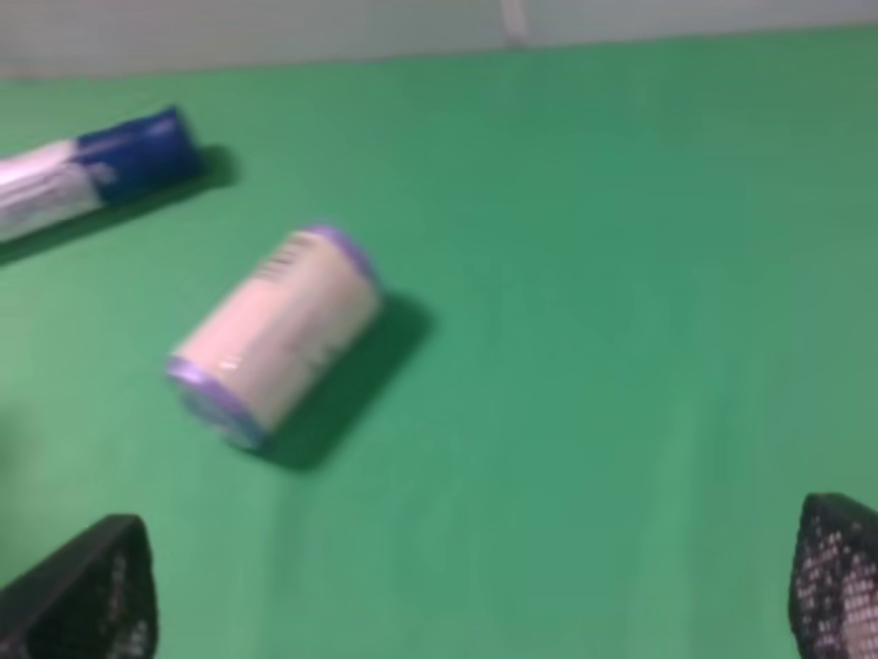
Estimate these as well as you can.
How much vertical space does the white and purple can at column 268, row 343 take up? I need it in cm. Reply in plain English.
It's 6.1 cm tall.

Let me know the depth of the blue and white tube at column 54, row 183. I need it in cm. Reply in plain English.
Roughly 52.9 cm.

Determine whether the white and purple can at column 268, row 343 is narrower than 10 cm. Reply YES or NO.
YES

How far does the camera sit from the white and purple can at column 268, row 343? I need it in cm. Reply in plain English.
Somewhere near 40.6 cm.

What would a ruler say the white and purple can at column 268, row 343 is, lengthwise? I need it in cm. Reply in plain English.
I make the white and purple can at column 268, row 343 about 11.6 cm.

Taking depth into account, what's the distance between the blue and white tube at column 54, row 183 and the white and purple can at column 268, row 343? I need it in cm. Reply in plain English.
Somewhere around 22.3 cm.

